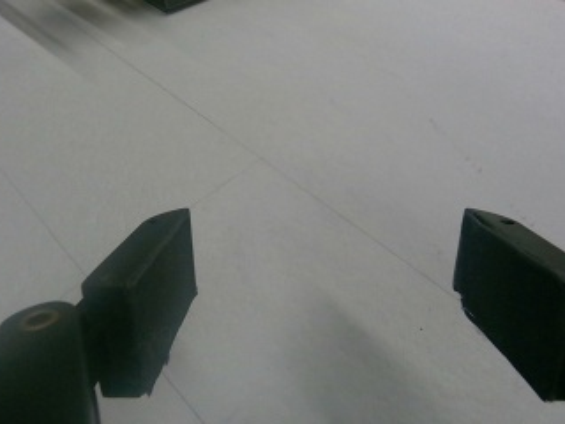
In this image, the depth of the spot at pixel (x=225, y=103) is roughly 216 millimeters.
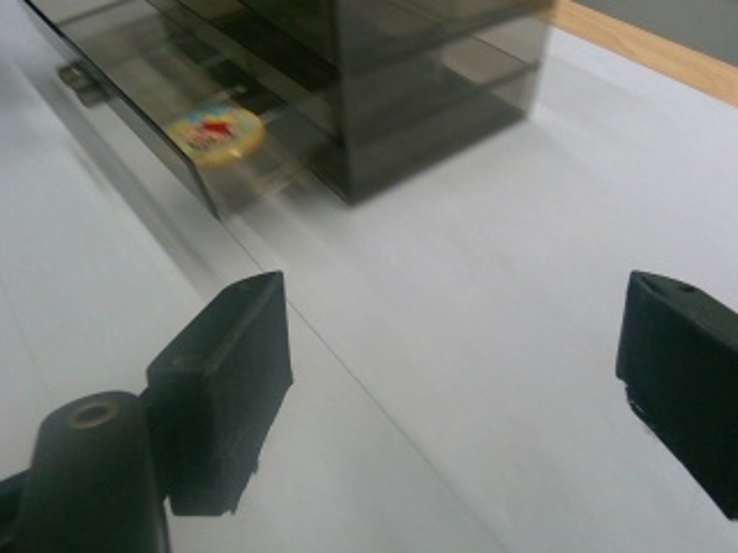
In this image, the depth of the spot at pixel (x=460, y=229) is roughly 238 millimeters.
